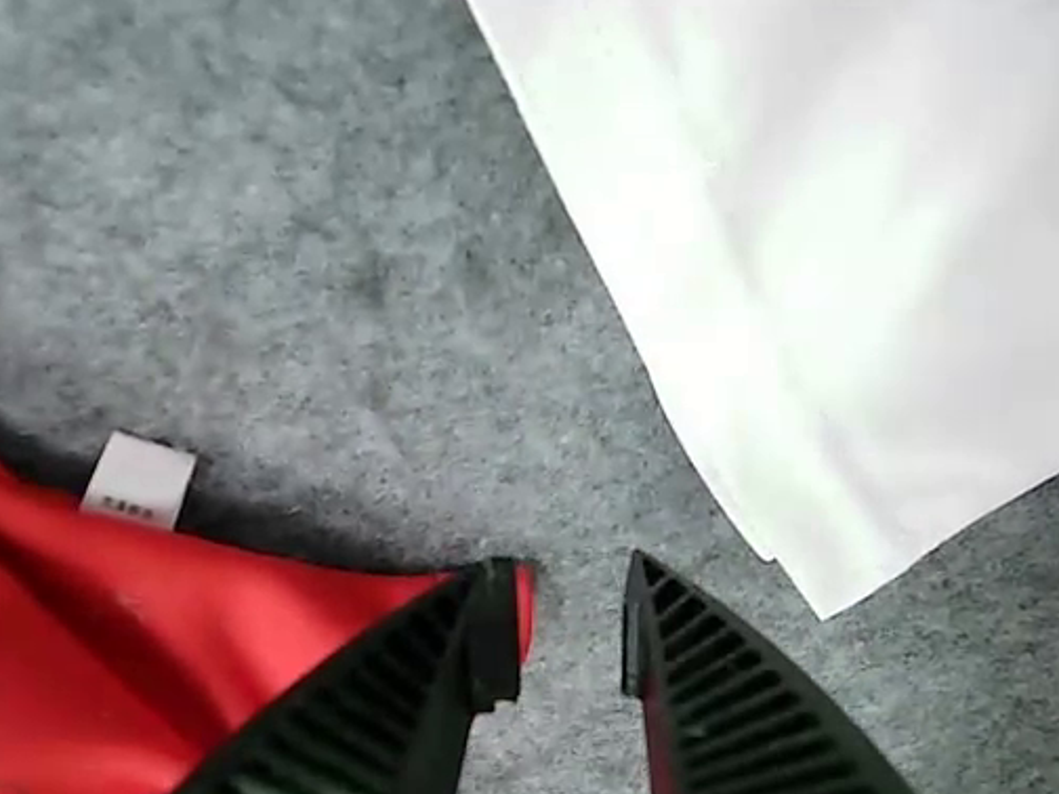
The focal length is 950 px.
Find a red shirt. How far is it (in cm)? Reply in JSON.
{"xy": [93, 675], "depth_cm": 15.6}
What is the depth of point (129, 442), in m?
0.163
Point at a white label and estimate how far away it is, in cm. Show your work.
Position in the image: (135, 482)
Edges: (128, 518), (151, 441)
Span in pixels = √((151 − 128)² + (518 − 441)²) = 80 px
Physical span ≈ 1.4 cm
Depth = focal length × physical span / span in pixels = 950 × 1.4 / 80 = 16.6 cm
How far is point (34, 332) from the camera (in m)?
0.149
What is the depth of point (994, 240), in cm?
15.9
